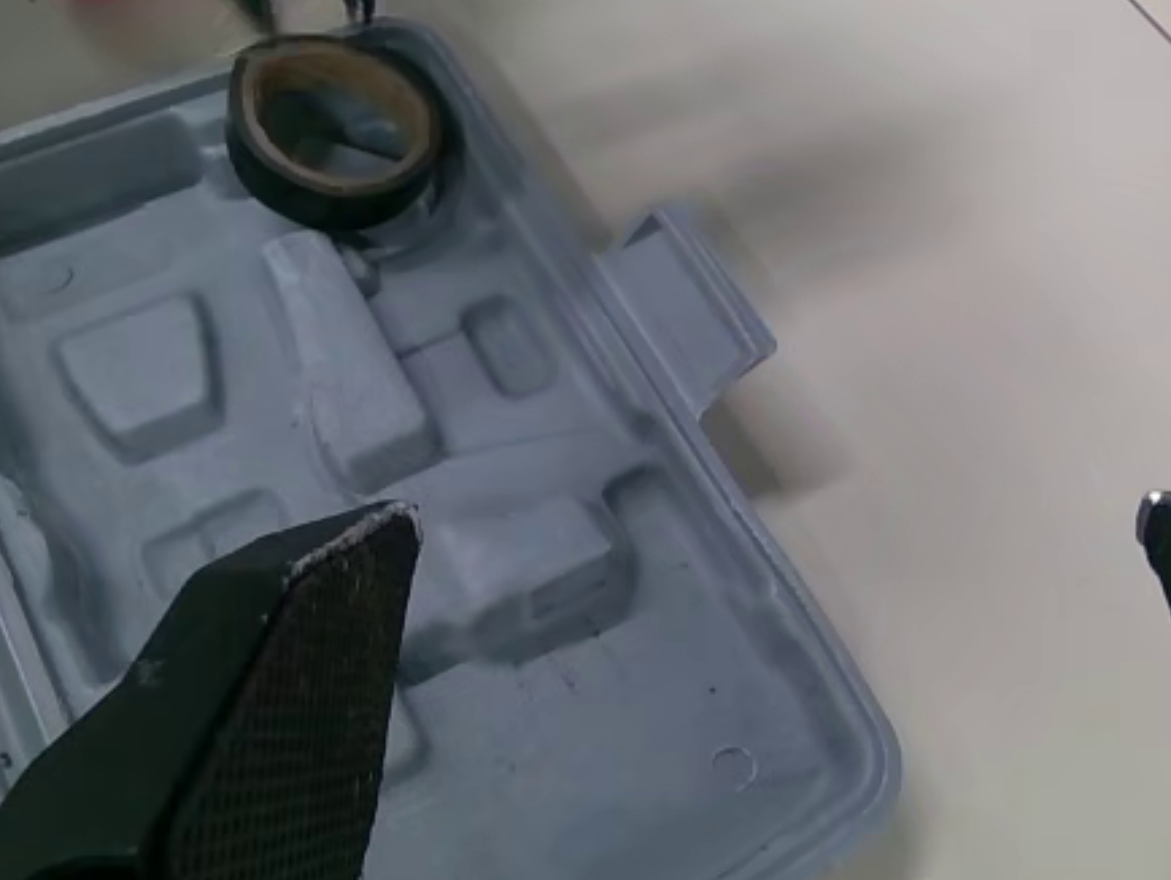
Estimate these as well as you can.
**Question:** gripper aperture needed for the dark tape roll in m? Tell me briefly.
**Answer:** Best guess: 0.044 metres.

